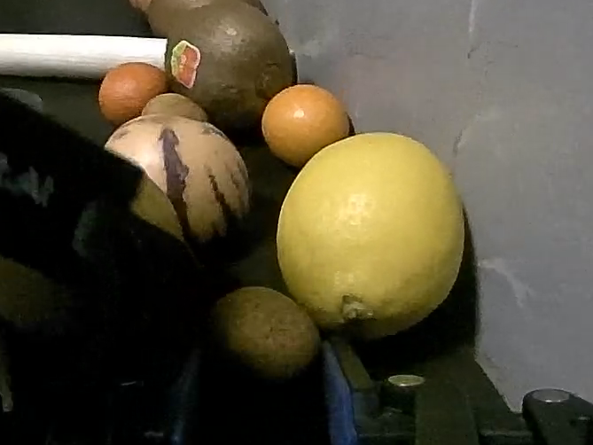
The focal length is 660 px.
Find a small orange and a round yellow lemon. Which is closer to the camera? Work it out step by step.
Small orange: at (307, 117), depth ~ 25.2 cm
Round yellow lemon: at (370, 217), depth ~ 16.7 cm
Comparison: 16.7 < 25.2
Closer to the camera: round yellow lemon
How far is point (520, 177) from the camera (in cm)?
16.0
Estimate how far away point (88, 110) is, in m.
0.317
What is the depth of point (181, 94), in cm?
27.6
